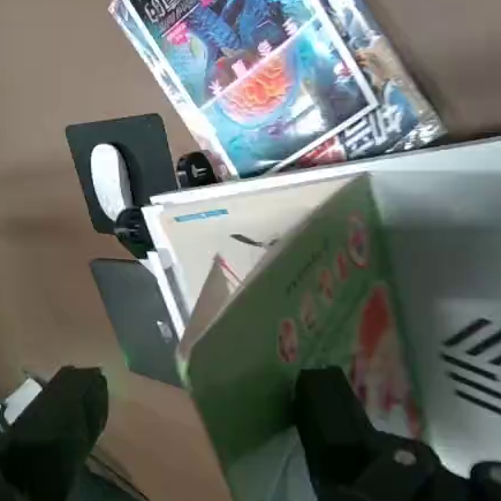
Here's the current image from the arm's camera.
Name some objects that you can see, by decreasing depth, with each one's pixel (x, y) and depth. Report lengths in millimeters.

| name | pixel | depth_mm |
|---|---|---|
| black mouse pad | [141, 320] | 686 |
| white computer mouse | [111, 183] | 576 |
| black mouse pad | [142, 142] | 540 |

